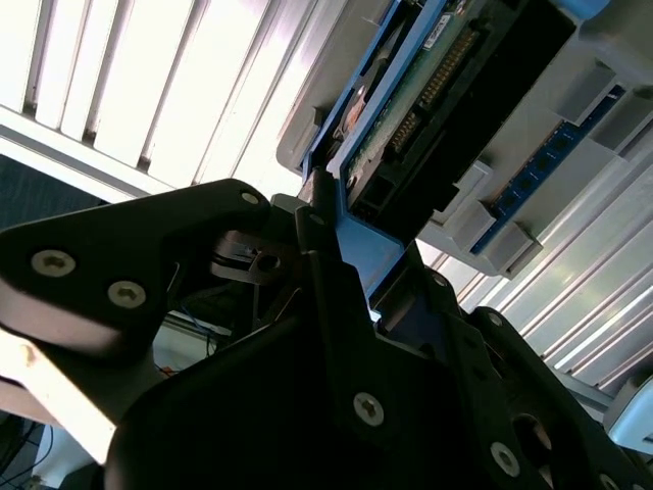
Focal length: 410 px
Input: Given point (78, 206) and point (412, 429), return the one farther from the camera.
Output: Point (78, 206)
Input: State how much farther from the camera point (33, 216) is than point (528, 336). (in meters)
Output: Around 0.863m
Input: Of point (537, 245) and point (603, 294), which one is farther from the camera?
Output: Point (603, 294)
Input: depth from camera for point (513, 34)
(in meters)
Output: Around 0.095m
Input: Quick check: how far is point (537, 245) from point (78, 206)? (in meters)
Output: Around 1.300m
